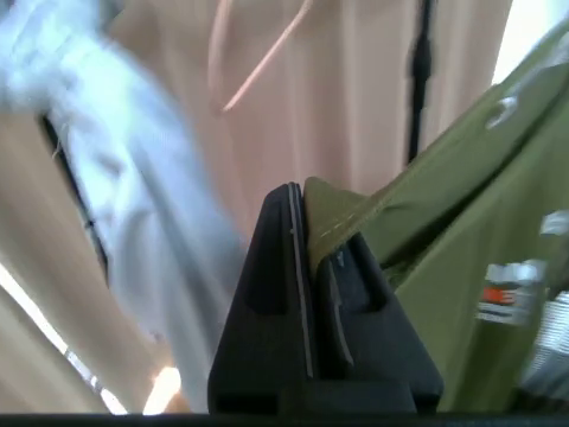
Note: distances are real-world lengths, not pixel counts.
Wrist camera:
**Let me check the distance from the spot at (140,371) to the spot at (71,253). Reply in plain English.**
A straight line from the spot at (140,371) to the spot at (71,253) would be 37.7cm long.

**Let me check the distance from the spot at (76,326) to the spot at (396,40). Reply in plain English.**
A straight line from the spot at (76,326) to the spot at (396,40) would be 87.0cm long.

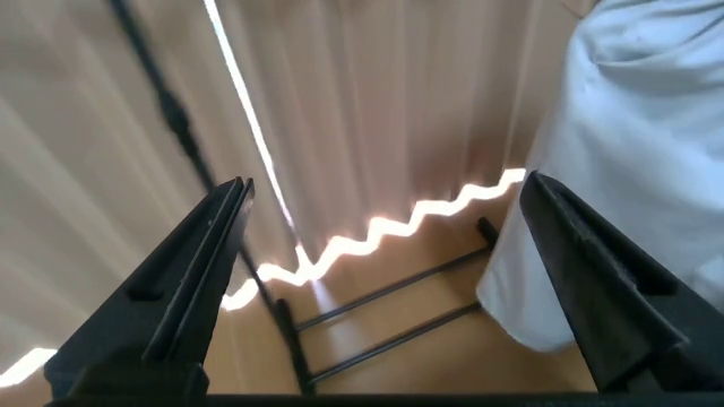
**Let me check the distance from the spot at (333,383) to the spot at (35,233). Reply in plain English.**
A straight line from the spot at (333,383) to the spot at (35,233) would be 80.9cm long.

**Let me check the distance from the spot at (261,363) to the spot at (27,253). Reply in plain English.**
A straight line from the spot at (261,363) to the spot at (27,253) would be 63.8cm long.

